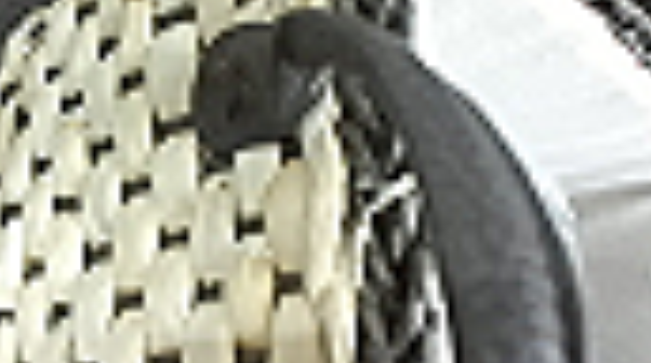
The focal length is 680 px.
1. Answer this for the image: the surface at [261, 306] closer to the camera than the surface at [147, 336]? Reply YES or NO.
YES
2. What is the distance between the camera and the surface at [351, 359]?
Roughly 0.119m
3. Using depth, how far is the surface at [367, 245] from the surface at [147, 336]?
Roughly 0.063m
